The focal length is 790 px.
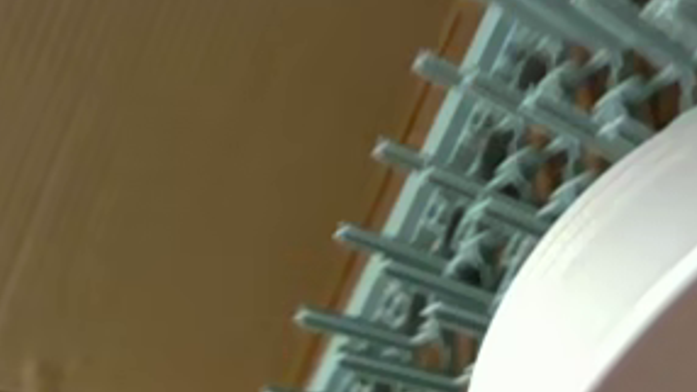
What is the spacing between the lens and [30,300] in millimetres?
531

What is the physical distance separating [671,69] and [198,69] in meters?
0.30

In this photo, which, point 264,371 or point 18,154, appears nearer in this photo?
point 18,154

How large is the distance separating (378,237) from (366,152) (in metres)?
0.15

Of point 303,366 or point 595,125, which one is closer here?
point 595,125

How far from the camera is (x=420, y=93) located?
0.60m

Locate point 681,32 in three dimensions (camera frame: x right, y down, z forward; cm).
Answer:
(16.9, -8.3, 38.7)

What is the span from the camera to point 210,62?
536mm

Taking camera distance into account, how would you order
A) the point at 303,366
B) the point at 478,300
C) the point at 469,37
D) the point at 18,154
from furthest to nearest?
1. the point at 303,366
2. the point at 469,37
3. the point at 18,154
4. the point at 478,300

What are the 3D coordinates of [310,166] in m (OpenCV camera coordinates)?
(-0.025, -0.021, 0.584)

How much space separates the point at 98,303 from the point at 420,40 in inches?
11.51

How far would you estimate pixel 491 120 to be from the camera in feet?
1.63

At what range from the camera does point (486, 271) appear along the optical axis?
0.46 m

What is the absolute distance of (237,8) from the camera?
534 mm

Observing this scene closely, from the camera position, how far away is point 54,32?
0.49 metres

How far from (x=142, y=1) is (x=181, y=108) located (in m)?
0.07

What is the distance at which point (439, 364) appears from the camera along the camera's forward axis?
468 millimetres

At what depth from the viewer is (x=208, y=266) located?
57.3 cm

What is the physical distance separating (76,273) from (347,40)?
9.48 inches

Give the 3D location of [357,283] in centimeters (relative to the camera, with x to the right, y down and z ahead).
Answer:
(0.8, 6.6, 59.3)

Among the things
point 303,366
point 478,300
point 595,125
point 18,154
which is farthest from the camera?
point 303,366

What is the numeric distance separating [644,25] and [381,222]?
257 mm

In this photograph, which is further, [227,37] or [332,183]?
[332,183]
